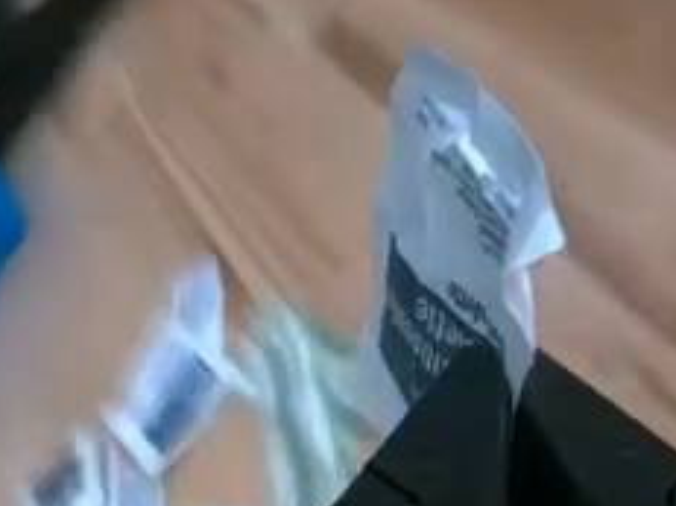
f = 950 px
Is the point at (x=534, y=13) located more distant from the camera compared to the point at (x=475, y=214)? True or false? true
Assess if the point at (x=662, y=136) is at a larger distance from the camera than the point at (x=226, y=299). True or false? false
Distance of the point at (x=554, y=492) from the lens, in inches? 3.1 inches
